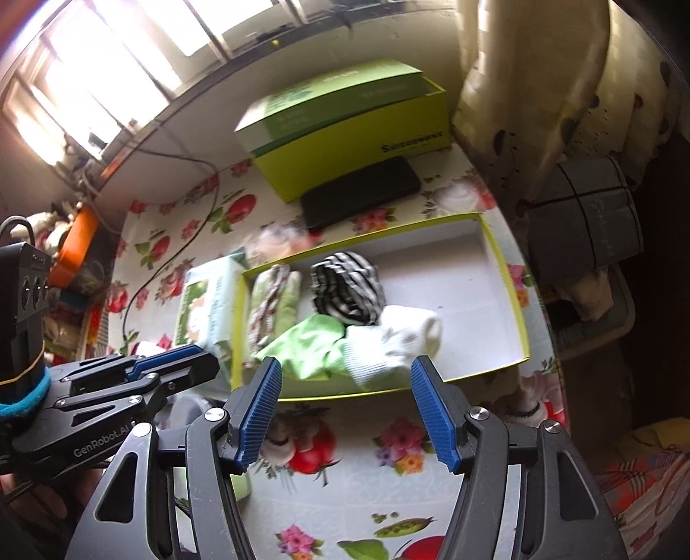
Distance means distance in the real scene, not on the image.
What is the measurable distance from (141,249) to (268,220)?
39.3 cm

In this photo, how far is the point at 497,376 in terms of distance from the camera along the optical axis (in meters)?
0.20

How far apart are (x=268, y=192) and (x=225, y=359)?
0.30m

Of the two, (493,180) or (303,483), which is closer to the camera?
(303,483)

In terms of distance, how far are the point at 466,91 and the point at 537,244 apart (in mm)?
308

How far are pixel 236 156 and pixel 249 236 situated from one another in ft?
0.77

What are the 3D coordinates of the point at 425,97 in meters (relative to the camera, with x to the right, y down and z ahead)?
(0.103, -0.249, 0.258)

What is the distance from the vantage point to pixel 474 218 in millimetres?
239

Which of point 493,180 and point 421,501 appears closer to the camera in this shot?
point 421,501

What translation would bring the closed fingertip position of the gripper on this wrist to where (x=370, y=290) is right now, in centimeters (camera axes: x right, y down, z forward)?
(2.2, -3.9, 11.1)

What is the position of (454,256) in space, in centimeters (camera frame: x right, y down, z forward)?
(11.4, -3.8, 25.8)

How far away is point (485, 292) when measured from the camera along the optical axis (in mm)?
232

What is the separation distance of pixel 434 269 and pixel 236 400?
228mm

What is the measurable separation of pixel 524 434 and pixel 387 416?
16.9 cm

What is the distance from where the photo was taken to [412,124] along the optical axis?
0.29 meters

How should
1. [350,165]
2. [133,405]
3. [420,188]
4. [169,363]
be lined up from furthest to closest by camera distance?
1. [350,165]
2. [420,188]
3. [169,363]
4. [133,405]

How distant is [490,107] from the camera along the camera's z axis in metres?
0.24

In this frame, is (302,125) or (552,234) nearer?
(302,125)

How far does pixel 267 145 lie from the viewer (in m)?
0.29

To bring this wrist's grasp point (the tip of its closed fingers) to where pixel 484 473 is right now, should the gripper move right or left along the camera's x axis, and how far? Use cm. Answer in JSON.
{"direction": "right", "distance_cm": 3.6}

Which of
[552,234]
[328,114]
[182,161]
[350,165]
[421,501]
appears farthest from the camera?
[182,161]

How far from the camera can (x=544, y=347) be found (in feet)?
0.62

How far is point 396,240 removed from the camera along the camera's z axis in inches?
10.69

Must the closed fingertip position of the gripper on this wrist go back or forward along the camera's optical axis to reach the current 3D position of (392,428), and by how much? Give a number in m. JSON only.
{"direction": "forward", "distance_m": 0.086}

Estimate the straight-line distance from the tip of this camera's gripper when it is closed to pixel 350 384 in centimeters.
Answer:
12.3

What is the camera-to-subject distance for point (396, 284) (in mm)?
268

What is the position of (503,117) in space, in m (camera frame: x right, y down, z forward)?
(0.214, -0.236, 0.252)
